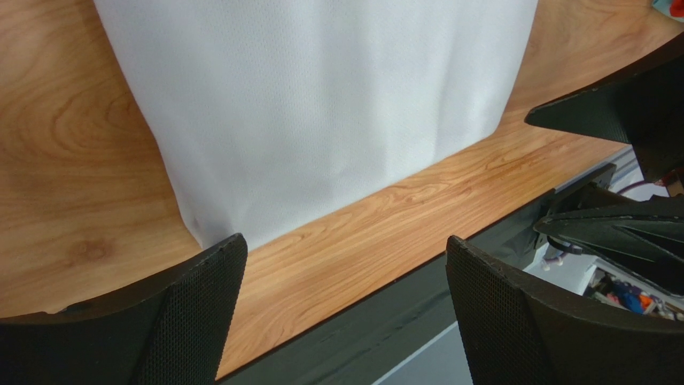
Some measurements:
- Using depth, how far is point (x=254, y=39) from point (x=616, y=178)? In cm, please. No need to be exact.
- Straight line: 64 centimetres.
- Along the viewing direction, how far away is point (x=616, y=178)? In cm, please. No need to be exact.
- Approximately 56 centimetres.
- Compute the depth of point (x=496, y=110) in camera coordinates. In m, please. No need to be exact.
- It's 0.24 metres away.
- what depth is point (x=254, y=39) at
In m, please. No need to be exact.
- Around 0.13 metres.
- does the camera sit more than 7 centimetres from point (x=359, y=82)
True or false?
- True.
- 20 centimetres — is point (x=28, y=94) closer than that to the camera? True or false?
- True.
